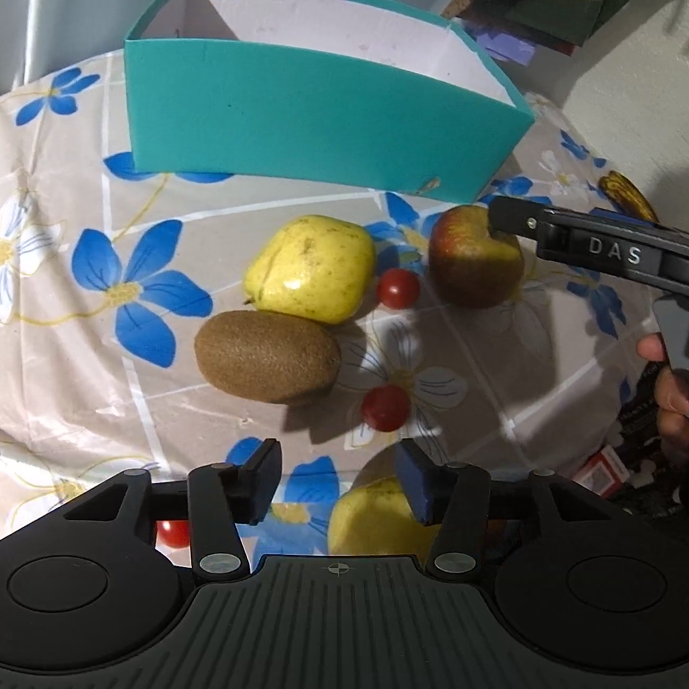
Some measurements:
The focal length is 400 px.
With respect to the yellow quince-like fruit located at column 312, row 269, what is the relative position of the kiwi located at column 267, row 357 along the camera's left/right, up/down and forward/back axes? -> left by 2 centimeters, then down by 4 centimeters, then back by 1 centimeter
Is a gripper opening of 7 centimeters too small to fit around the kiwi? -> no
